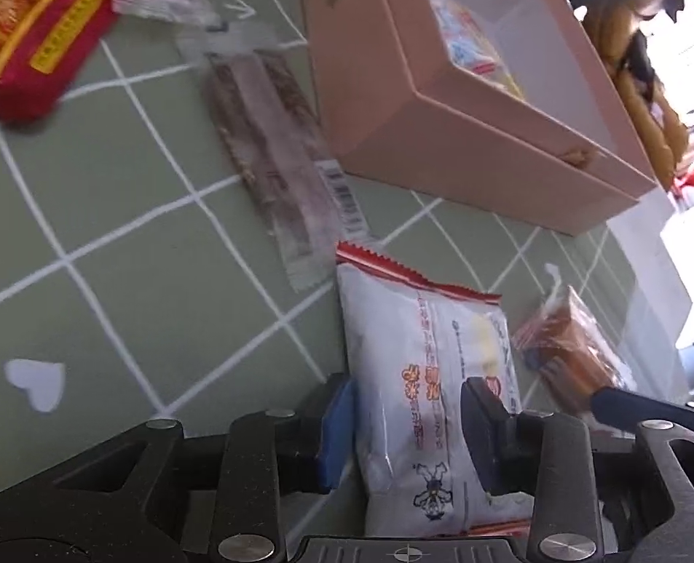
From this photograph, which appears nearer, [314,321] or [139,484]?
[139,484]

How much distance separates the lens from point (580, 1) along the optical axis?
170.6cm

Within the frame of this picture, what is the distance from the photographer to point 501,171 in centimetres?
23.6

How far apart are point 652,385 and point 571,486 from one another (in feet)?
1.06

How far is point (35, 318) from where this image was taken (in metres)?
0.12

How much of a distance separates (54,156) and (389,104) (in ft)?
0.37

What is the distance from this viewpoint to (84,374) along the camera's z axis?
0.12m

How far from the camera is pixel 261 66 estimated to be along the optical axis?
20.9 centimetres

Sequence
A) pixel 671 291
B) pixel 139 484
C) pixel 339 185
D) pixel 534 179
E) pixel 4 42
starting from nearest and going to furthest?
pixel 139 484
pixel 4 42
pixel 339 185
pixel 534 179
pixel 671 291

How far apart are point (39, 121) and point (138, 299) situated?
0.06m

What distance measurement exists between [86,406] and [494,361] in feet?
0.42

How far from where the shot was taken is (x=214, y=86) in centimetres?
18.9

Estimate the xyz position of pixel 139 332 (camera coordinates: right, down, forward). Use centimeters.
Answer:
(-5.6, 1.4, 13.9)

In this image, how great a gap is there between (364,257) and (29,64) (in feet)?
0.42

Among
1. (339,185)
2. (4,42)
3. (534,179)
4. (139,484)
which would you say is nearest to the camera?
(139,484)

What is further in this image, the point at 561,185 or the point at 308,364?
the point at 561,185

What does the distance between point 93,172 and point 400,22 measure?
12.0 cm

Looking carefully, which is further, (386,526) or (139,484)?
(386,526)

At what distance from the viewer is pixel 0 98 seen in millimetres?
129

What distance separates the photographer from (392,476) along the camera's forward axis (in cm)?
14.4

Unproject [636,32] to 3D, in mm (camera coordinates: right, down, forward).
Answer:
(1092, -960, 1723)

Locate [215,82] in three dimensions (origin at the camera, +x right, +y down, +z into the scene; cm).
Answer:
(-5.0, -7.3, 19.0)

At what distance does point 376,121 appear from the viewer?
0.624ft
